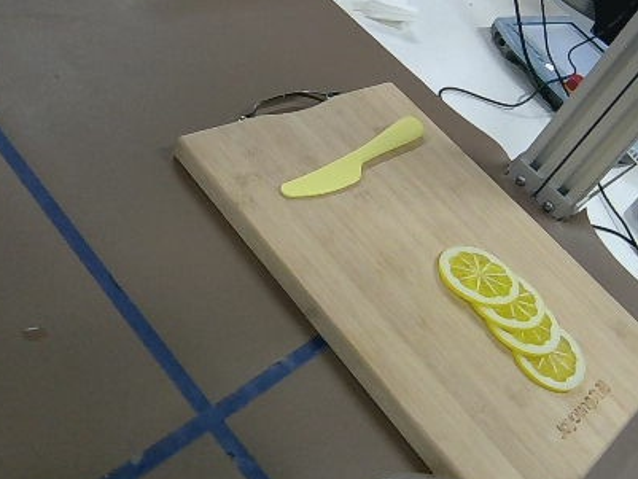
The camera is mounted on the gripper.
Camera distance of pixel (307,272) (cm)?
Approximately 47.1 centimeters
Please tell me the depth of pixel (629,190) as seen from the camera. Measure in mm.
Approximately 948 millimeters
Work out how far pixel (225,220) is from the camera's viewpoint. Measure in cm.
Approximately 49.5 centimeters
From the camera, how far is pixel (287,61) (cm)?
Approximately 64.7 centimeters
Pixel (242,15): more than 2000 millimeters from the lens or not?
No
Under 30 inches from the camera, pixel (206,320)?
Yes
